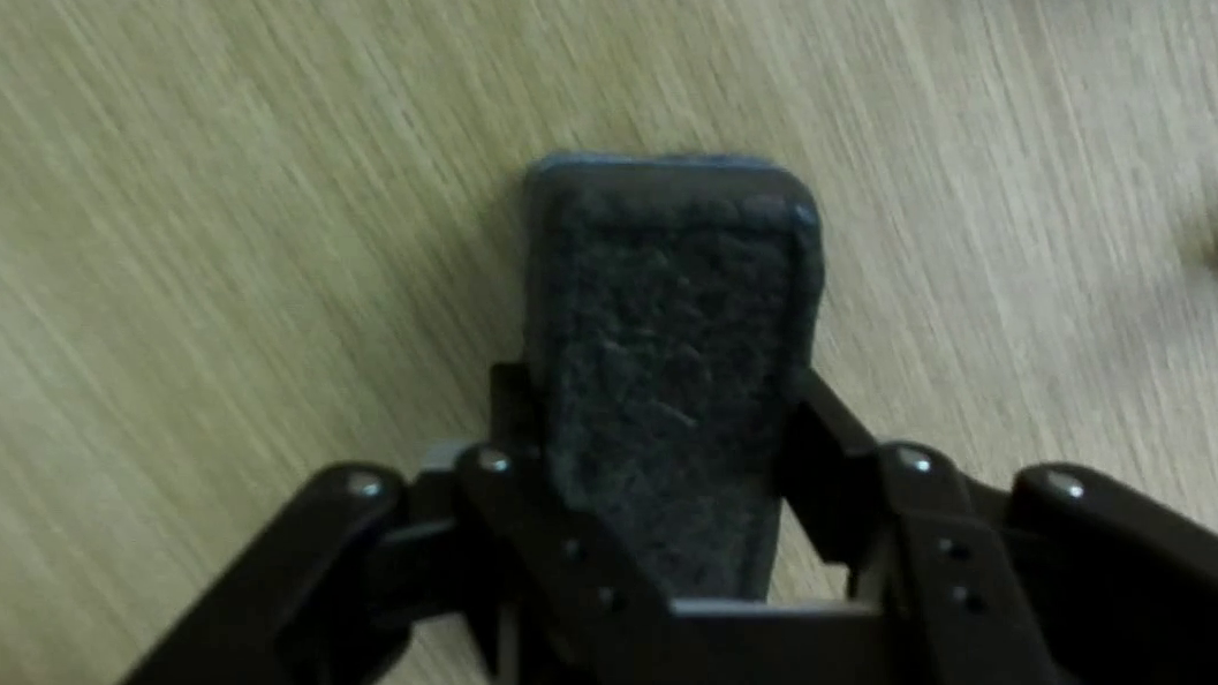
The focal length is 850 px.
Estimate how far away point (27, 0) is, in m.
0.151
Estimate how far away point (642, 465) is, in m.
0.150
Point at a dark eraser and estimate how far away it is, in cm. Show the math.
Position in the image: (683, 354)
Opposite edges: (530, 377), (806, 377)
Size in the image = 806 - 530 = 276 px
Actual size ≈ 4.7 cm
Depth = focal length × actual size / size in the image = 850 × 4.7 / 276 = 14.5 cm
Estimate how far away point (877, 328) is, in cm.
17.4
